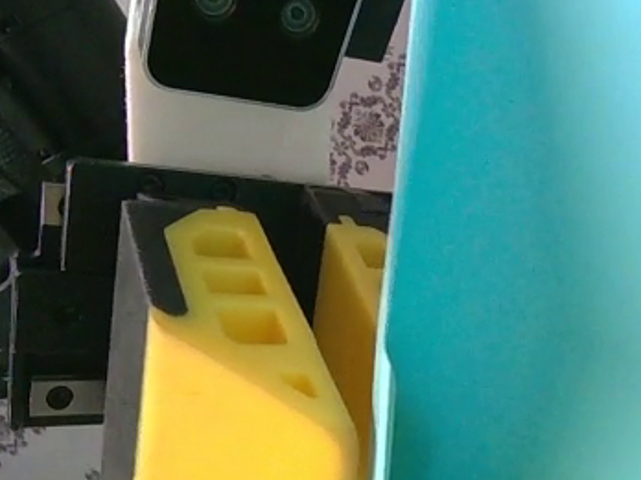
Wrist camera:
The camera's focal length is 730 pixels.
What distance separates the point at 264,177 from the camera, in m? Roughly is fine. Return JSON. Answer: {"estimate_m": 0.18}
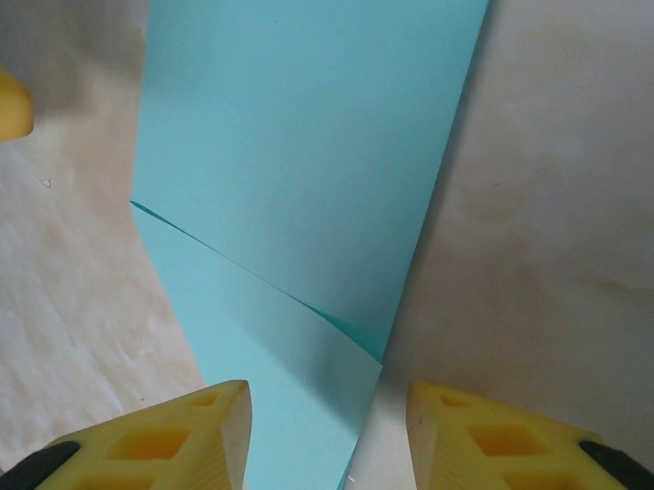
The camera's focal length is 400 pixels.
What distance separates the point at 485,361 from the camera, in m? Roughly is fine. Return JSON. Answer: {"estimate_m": 0.09}
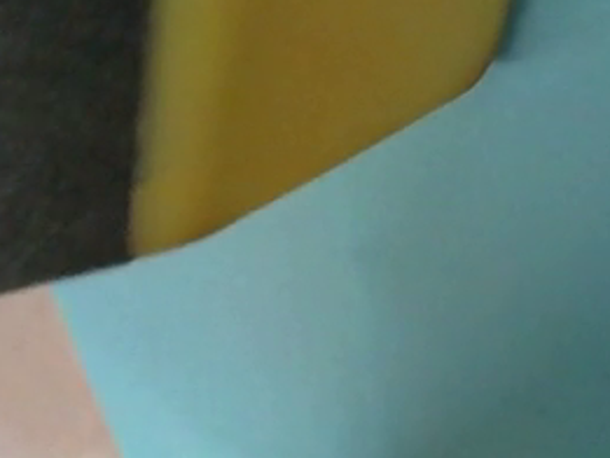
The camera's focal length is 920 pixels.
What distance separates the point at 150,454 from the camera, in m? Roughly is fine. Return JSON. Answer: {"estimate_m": 0.12}
